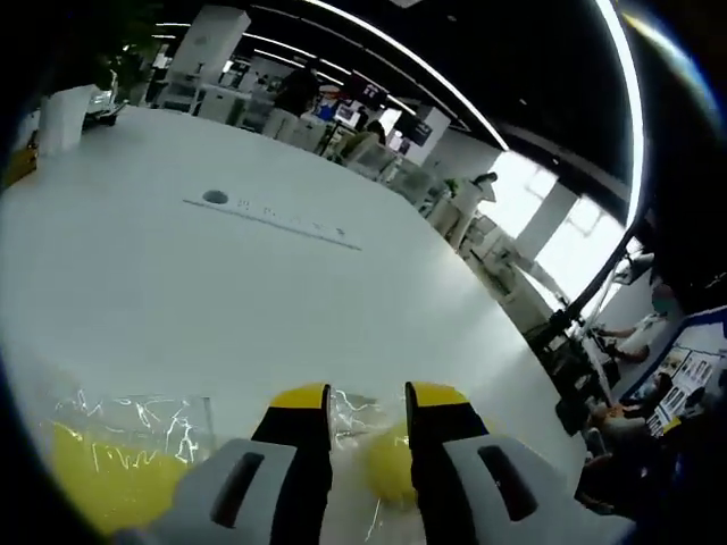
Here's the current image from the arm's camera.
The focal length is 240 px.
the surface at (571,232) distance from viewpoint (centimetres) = 329
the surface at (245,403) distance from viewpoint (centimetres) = 13
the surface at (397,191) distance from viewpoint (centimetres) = 285
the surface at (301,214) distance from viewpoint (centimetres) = 38
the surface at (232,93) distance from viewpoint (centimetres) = 182
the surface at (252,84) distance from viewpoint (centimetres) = 343
